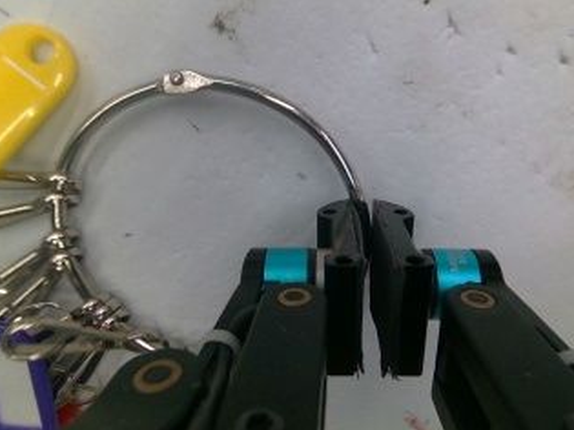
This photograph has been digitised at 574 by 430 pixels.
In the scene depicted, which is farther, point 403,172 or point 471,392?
point 403,172

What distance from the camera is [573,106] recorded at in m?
0.099

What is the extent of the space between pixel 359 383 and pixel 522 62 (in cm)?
10.7

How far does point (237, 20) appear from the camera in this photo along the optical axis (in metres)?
0.102

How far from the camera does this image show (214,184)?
0.115 meters

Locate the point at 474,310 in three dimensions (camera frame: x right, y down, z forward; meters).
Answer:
(0.031, 0.016, 0.062)

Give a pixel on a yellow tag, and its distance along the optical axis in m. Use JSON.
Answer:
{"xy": [0, 101], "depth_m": 0.106}

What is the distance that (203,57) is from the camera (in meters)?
0.106

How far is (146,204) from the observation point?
0.119 metres

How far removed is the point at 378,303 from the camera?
0.275ft

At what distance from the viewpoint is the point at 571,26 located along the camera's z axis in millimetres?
94

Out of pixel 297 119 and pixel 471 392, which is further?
pixel 297 119

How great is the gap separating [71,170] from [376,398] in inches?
4.63

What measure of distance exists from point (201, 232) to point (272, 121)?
3.9 centimetres

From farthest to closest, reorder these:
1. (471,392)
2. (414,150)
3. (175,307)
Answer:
1. (175,307)
2. (414,150)
3. (471,392)

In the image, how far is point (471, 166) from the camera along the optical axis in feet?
0.347

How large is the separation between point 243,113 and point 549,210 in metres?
0.091

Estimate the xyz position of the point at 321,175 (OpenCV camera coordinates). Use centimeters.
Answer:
(1.0, -1.1, 11.1)
